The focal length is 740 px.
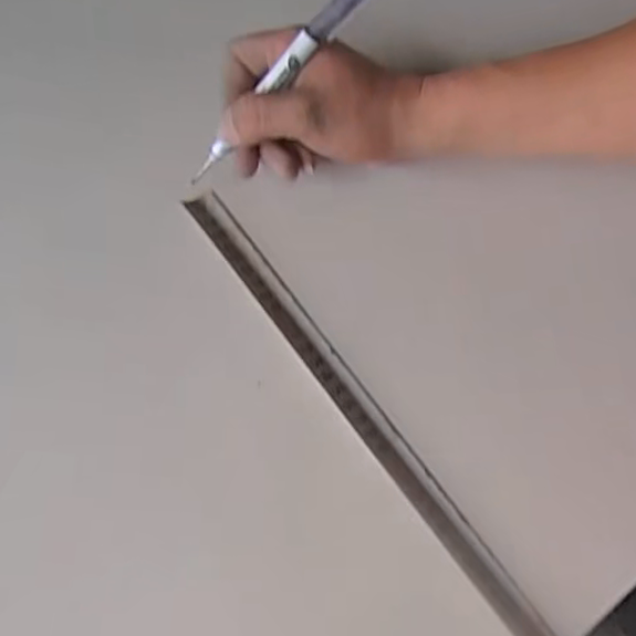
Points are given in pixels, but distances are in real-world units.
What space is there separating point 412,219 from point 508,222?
5.8 centimetres

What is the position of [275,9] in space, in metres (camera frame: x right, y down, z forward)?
(-0.040, -0.305, 0.691)

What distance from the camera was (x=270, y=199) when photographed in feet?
1.46

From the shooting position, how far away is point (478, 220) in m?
0.44

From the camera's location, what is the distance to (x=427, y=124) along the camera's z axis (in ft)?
1.31

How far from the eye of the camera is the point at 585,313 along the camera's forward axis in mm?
448

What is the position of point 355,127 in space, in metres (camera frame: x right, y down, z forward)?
(0.021, -0.106, 0.393)

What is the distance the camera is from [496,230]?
438 mm

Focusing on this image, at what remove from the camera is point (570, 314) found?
0.45m

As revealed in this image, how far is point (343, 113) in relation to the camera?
0.39m

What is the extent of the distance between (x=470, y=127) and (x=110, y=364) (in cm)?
24.3

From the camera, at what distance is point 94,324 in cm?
43.3

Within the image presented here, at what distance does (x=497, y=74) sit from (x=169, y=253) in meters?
0.22

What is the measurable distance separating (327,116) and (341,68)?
2.9 centimetres

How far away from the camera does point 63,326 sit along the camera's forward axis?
17.07 inches

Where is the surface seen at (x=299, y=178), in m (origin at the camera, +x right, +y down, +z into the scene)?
(-0.011, -0.086, 0.436)

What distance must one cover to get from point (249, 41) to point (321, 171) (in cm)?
8.6
